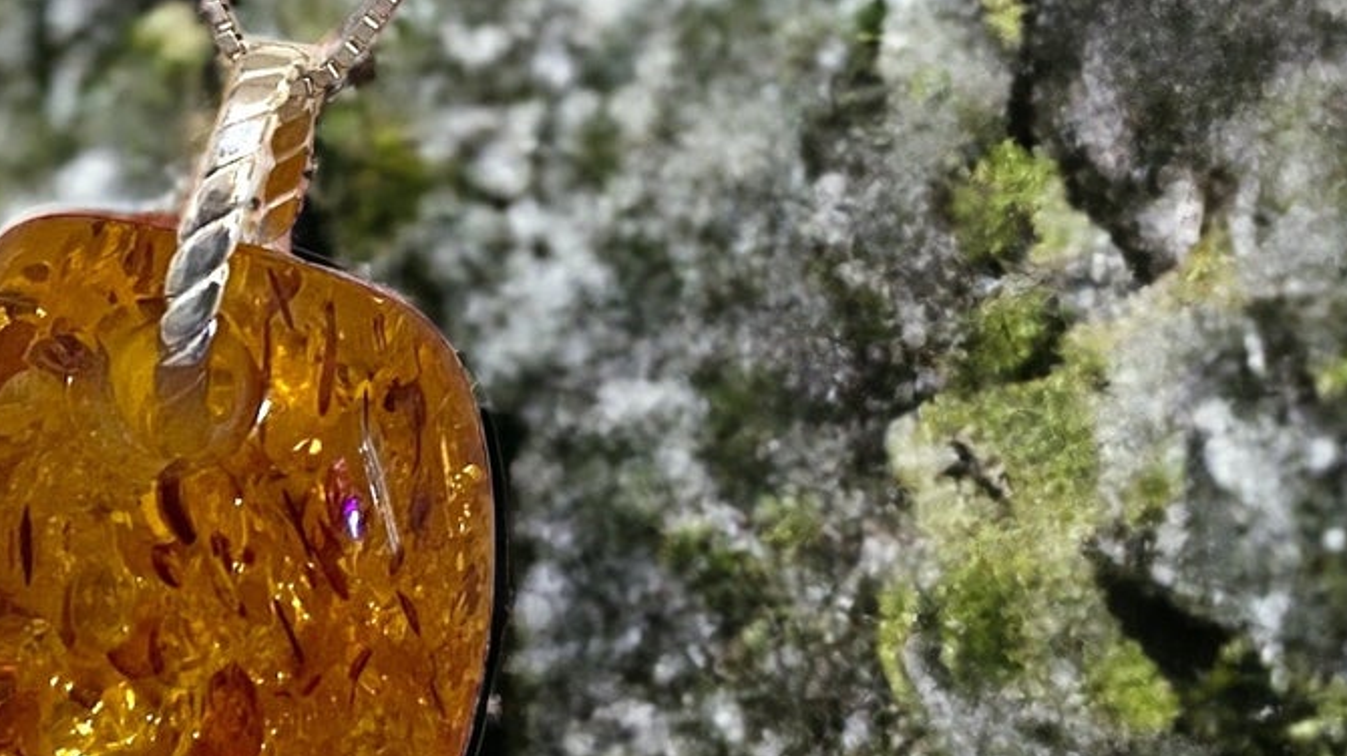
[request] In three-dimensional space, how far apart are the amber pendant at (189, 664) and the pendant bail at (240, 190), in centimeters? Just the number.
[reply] 1.8
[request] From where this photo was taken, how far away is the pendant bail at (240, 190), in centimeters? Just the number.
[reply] 13.1
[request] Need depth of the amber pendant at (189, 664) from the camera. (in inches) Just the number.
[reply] 5.1
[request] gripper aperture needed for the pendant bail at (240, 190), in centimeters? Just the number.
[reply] 0.4
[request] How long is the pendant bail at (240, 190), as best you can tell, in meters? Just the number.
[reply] 0.013
